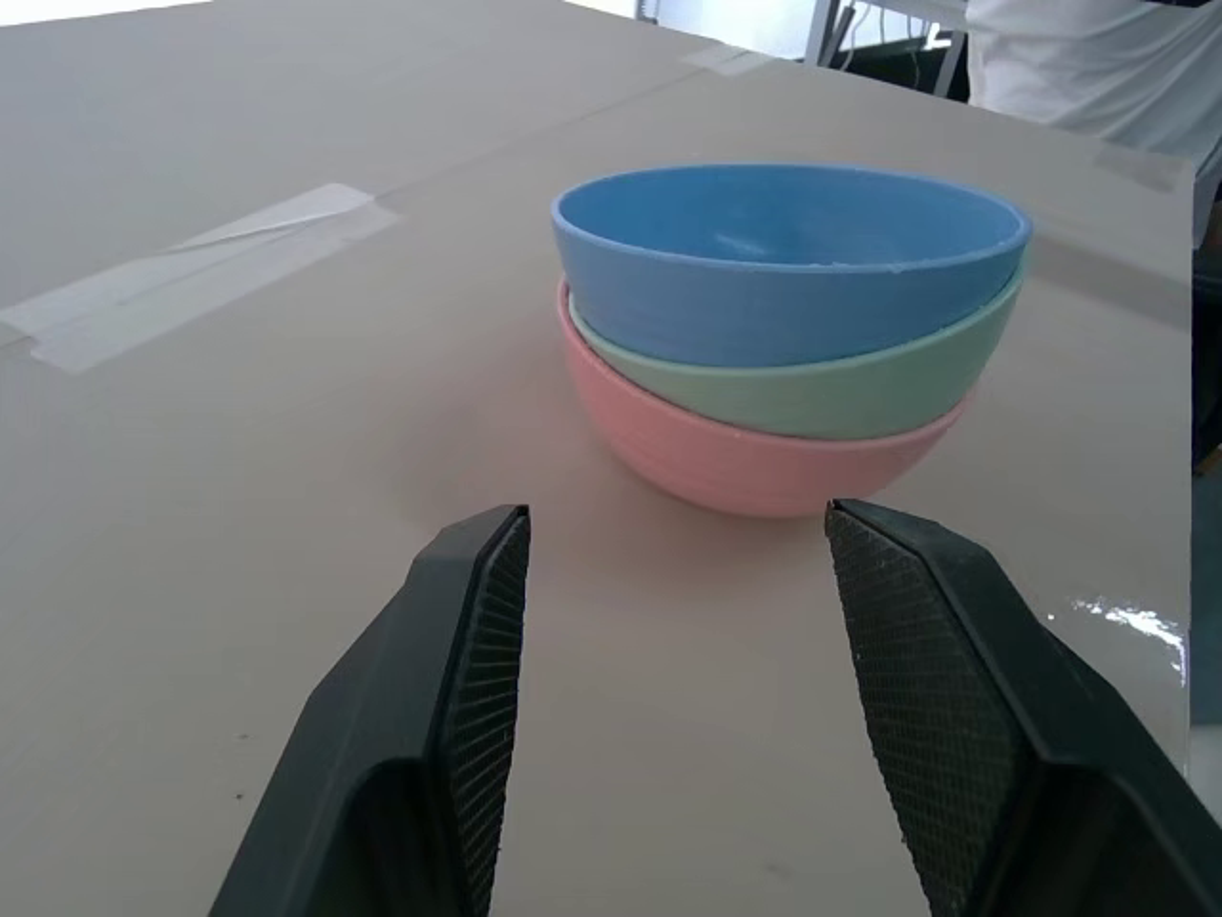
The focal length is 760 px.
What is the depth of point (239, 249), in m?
0.361
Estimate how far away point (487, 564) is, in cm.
7.8
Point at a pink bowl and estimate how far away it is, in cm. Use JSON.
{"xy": [718, 467], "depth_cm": 21.5}
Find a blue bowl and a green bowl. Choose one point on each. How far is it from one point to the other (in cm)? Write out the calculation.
Blue bowl: pixel (707, 266), depth ≈ 17.9 cm
Green bowl: pixel (892, 390), depth ≈ 19.7 cm
Difference across the image ≈ 5.8 cm
Depth difference = 19.7 − 17.9 = 1.8 cm
Straight-line distance = √(difference across the image² + depth difference²) = √(5.8² + 1.8²) = 6.1 cm
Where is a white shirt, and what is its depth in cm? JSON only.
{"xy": [1121, 71], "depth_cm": 91.7}
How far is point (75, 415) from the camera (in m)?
0.264
